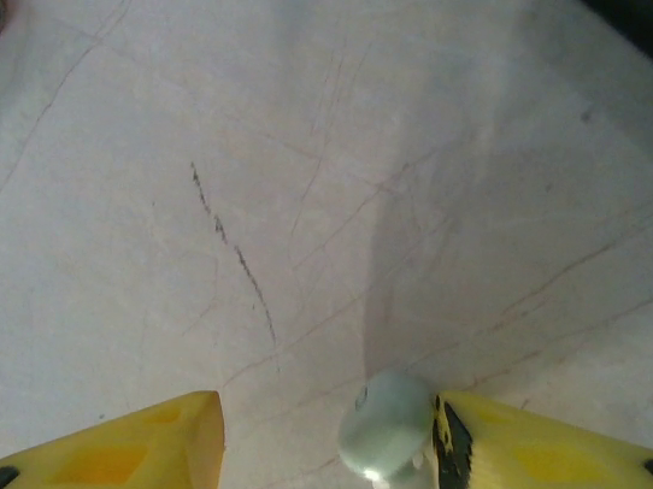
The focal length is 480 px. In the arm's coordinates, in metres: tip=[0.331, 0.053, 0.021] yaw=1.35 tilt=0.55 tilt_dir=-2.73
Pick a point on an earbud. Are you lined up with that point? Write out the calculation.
Earbud: pixel (386, 434)
Where the gripper would land: (343, 397)
Gap right in the picture ≈ 0.013 m
Gap up in the picture ≈ -0.001 m
Picture right, in the arm's axes = (cos(yaw), sin(yaw)) = (cos(1.35), sin(1.35)) = (0.219, 0.976)
Picture up, in the arm's axes = (-sin(yaw), cos(yaw)) = (-0.976, 0.219)
Move = gap right × picture right + gap up × picture up = 0.013 × (0.219, 0.976) + (-0.001) × (-0.976, 0.219) = (0.004, 0.012) m
New position = tip + move = (0.331, 0.053) + (0.004, 0.012) = (0.335, 0.065) m
Distance to move = √(0.004² + 0.012²) = 0.013 m
Lined up (within 0.02 m)? 0.013 < 0.02, so yes
